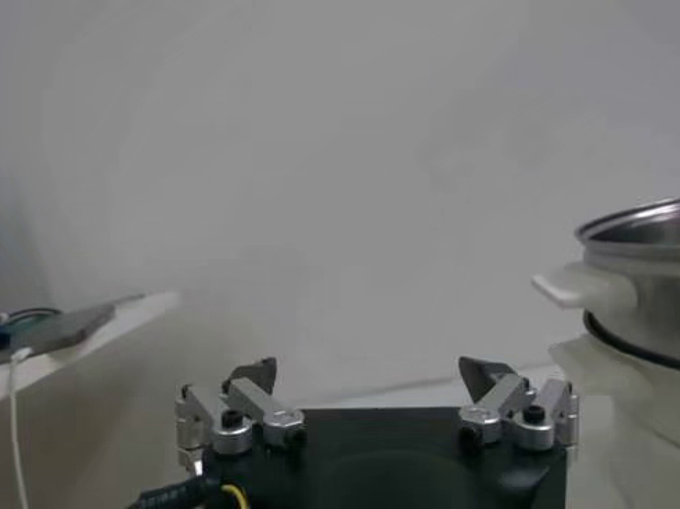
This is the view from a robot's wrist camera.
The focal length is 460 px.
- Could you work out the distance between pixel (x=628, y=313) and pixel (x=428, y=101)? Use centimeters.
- Roughly 43.3 cm in a straight line.
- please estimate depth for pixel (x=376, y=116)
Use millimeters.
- Close to 649 mm.
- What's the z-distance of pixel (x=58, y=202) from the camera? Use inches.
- Its depth is about 28.9 in.
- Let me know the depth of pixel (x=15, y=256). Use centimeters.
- About 75.6 cm.
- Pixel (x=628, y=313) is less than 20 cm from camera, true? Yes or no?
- No.
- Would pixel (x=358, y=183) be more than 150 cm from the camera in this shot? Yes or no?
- No.
